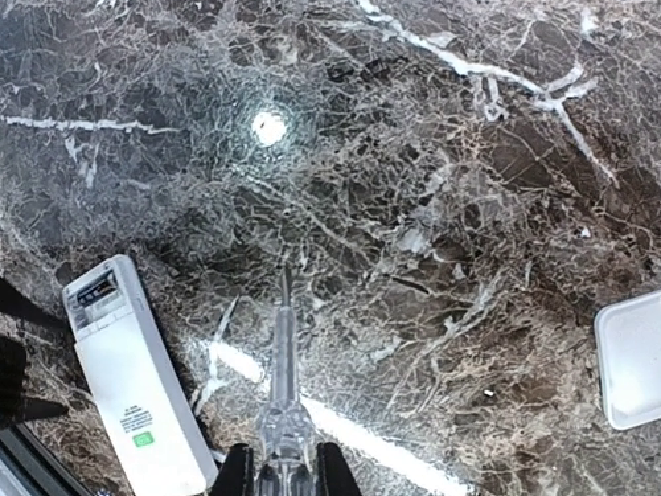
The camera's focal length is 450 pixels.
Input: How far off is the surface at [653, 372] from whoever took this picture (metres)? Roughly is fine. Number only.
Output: 0.16
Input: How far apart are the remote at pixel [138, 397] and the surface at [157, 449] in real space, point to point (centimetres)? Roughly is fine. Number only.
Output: 3
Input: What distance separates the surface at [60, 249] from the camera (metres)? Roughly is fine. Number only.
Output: 0.25
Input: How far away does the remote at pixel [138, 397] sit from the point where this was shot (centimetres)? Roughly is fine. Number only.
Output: 22
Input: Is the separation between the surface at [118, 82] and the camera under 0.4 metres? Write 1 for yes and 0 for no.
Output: 1
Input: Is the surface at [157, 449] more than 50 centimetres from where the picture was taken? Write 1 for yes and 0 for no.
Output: 0
